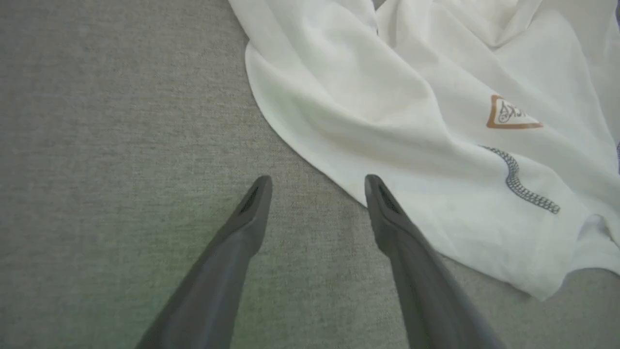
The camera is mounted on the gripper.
Measured from the camera, the point at (330,65) is one hundred thirty-one millimetres away.
Seen from the camera, the point at (127,310) lies at a depth of eighty-six millimetres.
The point at (315,168) lies at roughly one hundred twenty-five millimetres from the camera.
The point at (57,56) is at a depth of one hundred nine millimetres.
Ranking the point at (187,102) and the point at (136,230) by depth, the farther comes out as the point at (187,102).
